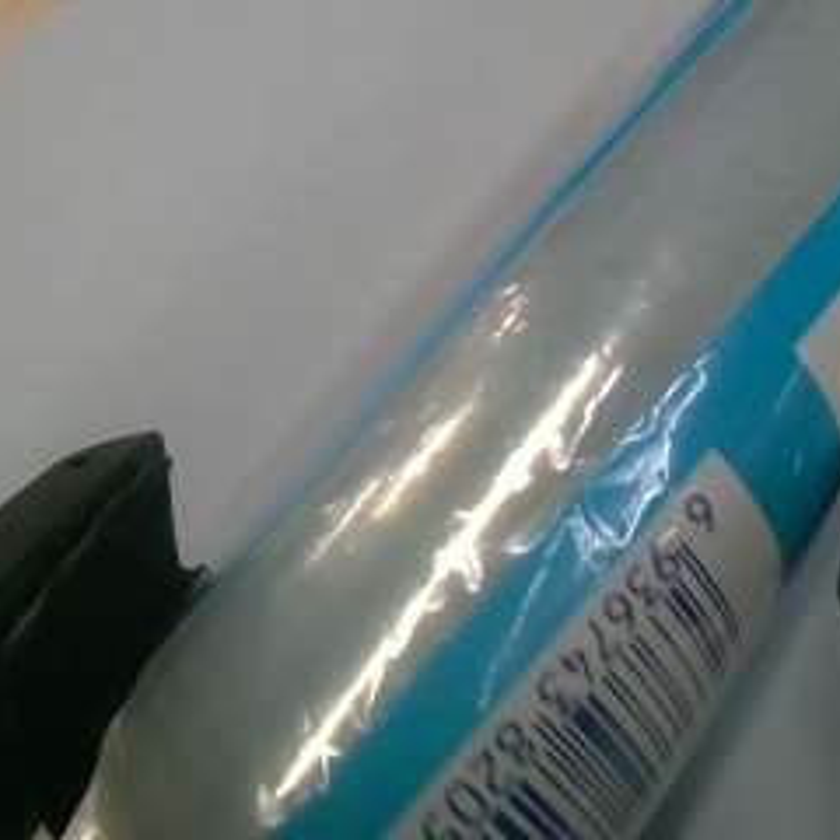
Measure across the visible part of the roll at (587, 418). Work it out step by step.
Physical size ≈ 4.5 cm
Opposite edges: (451, 317), (793, 573)
Size in pixels = √((793 − 451)² + (573 − 317)²) = 427 px
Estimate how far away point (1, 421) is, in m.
0.162
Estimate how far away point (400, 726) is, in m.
0.062
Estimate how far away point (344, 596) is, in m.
0.066
